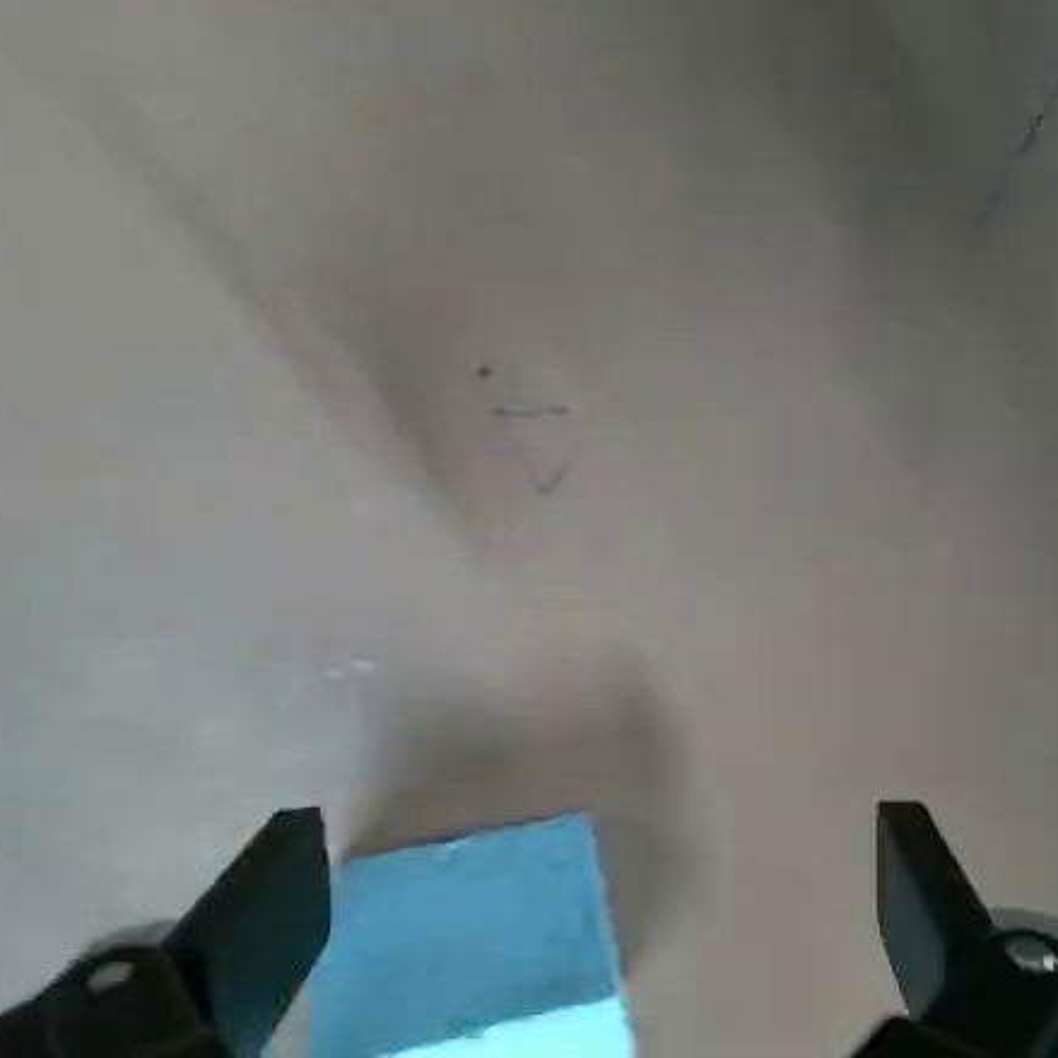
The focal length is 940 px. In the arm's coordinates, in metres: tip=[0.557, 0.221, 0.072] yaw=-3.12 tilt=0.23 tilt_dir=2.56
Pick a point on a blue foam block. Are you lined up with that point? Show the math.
Blue foam block: at (468, 936)
Spot straight below the gripper: (570, 646)
Offset right in the picture ≈ -0.026 m
Offset up in the picture ≈ -0.048 m
Picture right, in the arm's axes = (cos(yaw), sin(yaw)) = (cos(-3.12), sin(-3.12)) = (-1.000, -0.022)
Picture up, in the arm's axes = (-sin(yaw), cos(yaw)) = (0.022, -1.000)
Move = offset right · picture right + offset up · picture up = -0.026 · (-1.000, -0.022) + (-0.048) · (0.022, -1.000) = (0.025, 0.049) m
Target = tip + move = (0.557, 0.221) + (0.025, 0.049) = (0.582, 0.270) m
Length of the move = √(0.025² + 0.049²) = 0.055 m
Lined up (within 0.02 m)? 0.055 ≥ 0.02, so no
